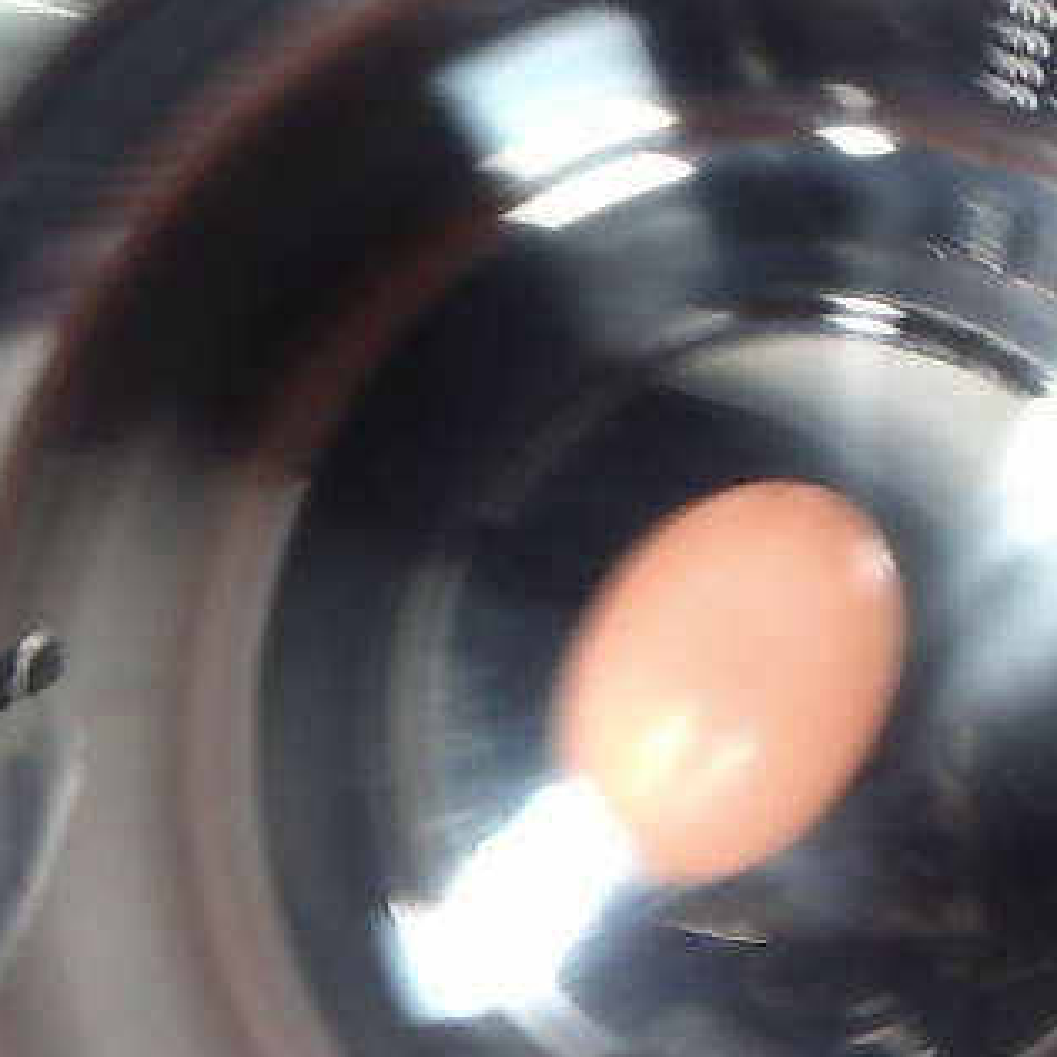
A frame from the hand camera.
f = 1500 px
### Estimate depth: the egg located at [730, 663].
about 8.0 inches

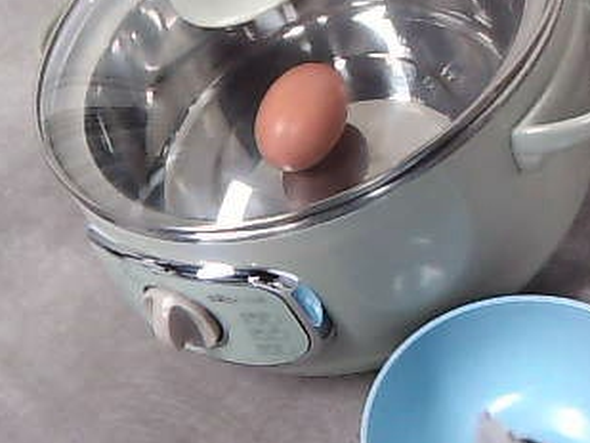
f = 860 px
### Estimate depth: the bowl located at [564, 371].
about 14.2 inches

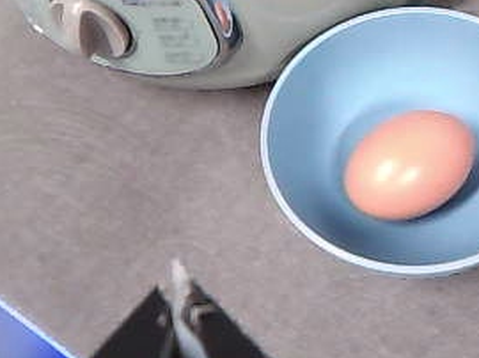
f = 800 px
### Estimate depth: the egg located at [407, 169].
about 13.4 inches

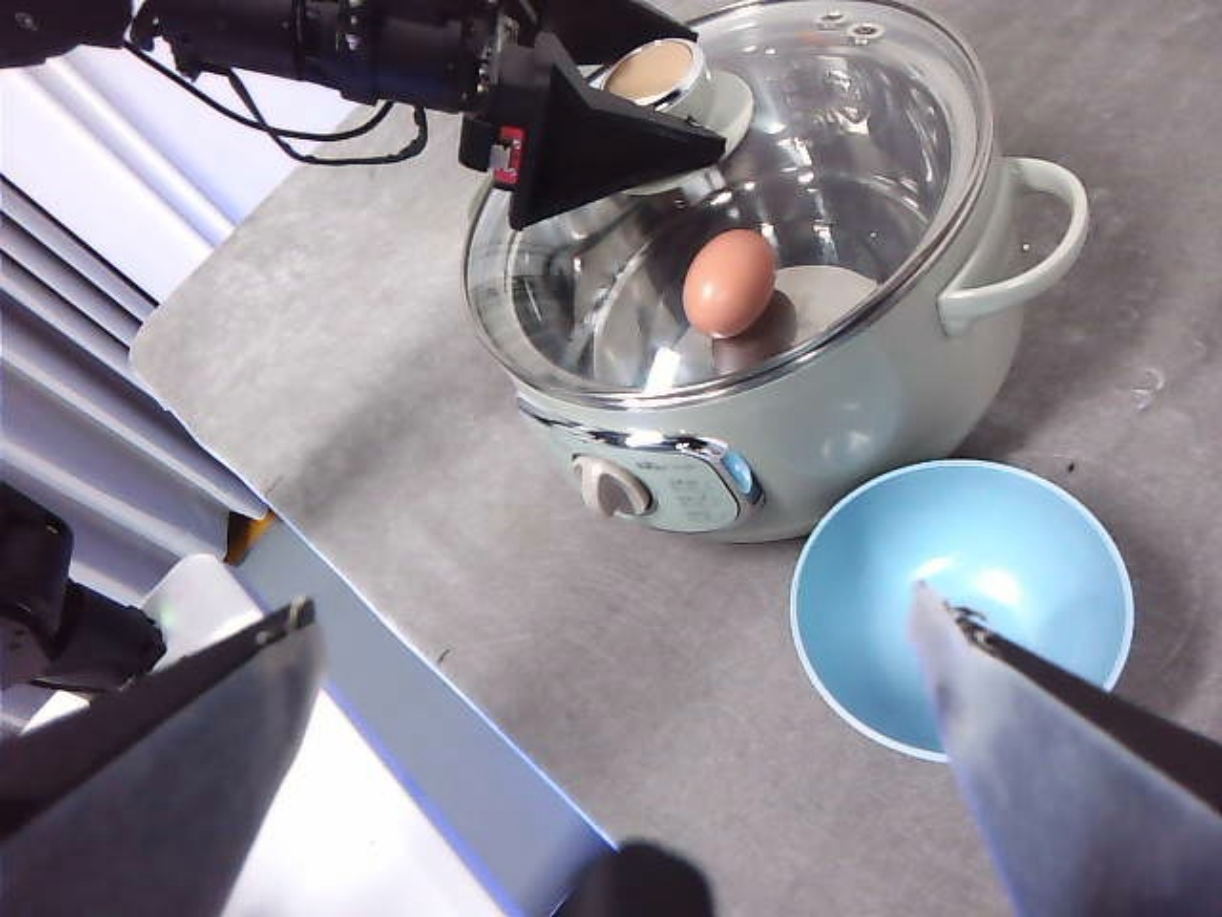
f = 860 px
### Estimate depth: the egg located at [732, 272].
about 16.3 inches

